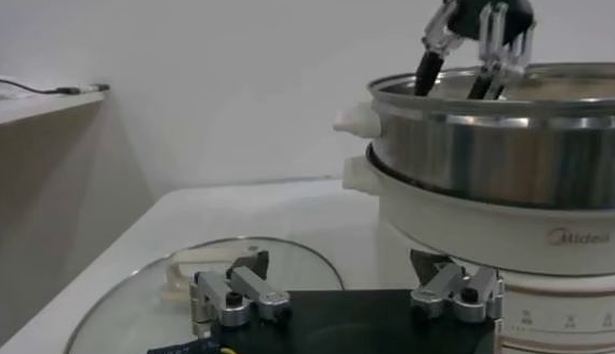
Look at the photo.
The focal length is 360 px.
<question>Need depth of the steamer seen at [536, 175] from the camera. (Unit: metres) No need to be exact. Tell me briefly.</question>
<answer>Looks like 0.23 m.</answer>
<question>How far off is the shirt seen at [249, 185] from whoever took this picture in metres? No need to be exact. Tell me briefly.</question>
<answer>I can't spot any shirt.</answer>
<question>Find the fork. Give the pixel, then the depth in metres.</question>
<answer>I can't tell, because I don't see any fork.</answer>
